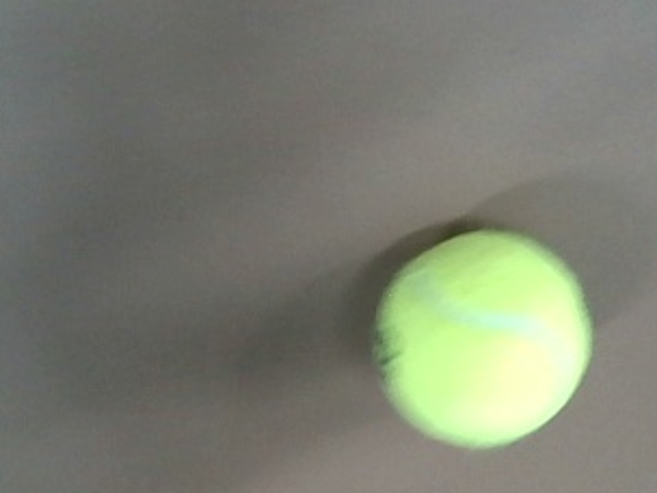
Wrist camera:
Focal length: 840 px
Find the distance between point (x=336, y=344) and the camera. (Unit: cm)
Relative to the camera, point (x=336, y=344) sits at a depth of 31.1cm.
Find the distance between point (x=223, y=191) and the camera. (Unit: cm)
Relative to the camera, point (x=223, y=191) sits at a depth of 27.9cm.
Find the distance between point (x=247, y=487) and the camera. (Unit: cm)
Relative to the camera, point (x=247, y=487) sits at a depth of 34.5cm.
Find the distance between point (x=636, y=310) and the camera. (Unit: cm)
Relative to the camera, point (x=636, y=310) sits at a depth of 30.8cm.
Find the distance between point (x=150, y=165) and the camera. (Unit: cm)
Relative to the camera, point (x=150, y=165) sits at a depth of 27.4cm.
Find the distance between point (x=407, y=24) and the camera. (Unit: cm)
Relative to the camera, point (x=407, y=24) sits at a depth of 25.4cm.
